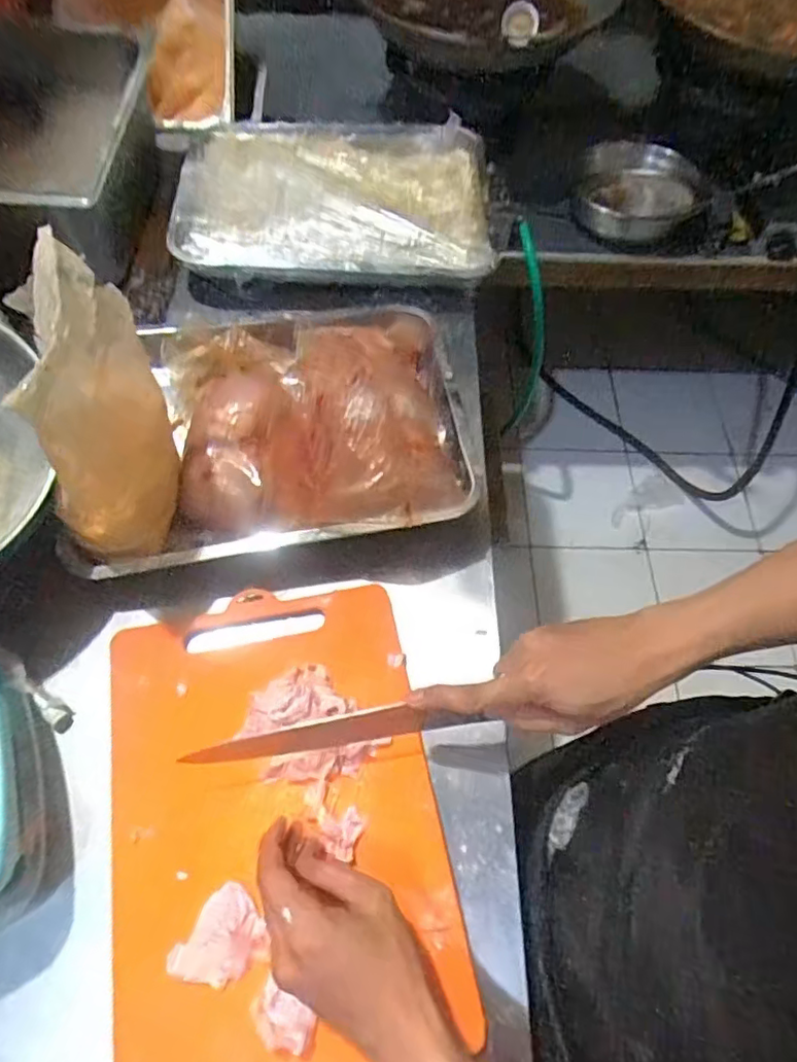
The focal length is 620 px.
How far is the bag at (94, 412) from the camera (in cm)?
49.5
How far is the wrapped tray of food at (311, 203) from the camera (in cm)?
77.3
